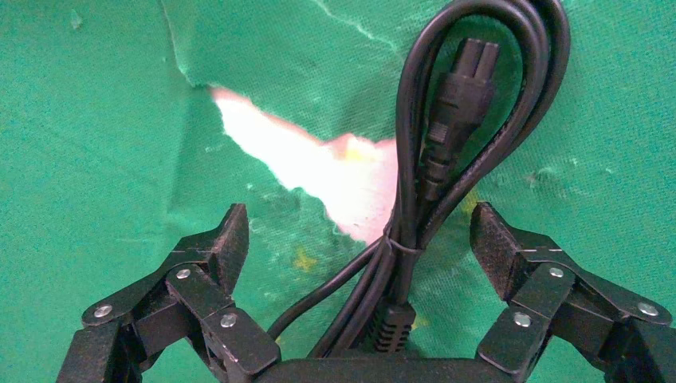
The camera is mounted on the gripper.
Operator: How far does the spot at pixel (33, 56) sit from the spot at pixel (131, 191)? Answer in millimeters.
Robot: 80 mm
Operator: The spot at pixel (49, 321): how much farther than the spot at pixel (235, 355)? Answer in millimeters.
Robot: 168 mm
Operator: Is the spot at pixel (33, 56) in excess of 400 mm from the lens? Yes or no?
Robot: no
Operator: From the camera, how far is the spot at pixel (424, 159)? Answer in millimeters.
Robot: 137 mm
